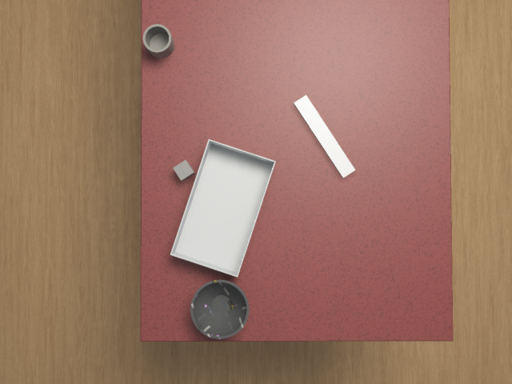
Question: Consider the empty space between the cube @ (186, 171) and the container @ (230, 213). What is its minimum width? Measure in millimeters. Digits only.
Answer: 9

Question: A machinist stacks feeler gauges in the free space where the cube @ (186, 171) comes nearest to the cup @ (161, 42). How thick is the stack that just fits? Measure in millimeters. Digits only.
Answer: 210

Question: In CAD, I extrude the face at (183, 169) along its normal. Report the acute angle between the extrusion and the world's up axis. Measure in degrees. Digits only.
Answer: 0

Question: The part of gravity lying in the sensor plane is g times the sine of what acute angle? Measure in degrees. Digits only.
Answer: 1

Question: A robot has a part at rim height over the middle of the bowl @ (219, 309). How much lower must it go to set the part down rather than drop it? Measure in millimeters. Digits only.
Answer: 49

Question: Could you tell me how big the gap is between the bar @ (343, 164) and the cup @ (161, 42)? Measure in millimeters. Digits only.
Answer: 263

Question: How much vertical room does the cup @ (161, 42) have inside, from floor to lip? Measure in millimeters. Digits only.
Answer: 40

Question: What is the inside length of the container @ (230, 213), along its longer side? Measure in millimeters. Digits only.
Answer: 227

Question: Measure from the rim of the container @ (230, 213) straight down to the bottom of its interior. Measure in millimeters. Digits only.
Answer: 46

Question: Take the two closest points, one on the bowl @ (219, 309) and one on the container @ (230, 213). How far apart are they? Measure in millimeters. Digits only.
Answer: 12

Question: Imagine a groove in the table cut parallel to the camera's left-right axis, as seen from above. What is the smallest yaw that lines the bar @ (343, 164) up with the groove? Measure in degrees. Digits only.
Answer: 57

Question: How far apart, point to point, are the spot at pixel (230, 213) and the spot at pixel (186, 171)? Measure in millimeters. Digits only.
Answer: 120

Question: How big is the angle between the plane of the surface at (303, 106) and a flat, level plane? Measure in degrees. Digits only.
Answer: 1

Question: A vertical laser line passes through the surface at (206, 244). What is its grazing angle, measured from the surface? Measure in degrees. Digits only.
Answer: 90

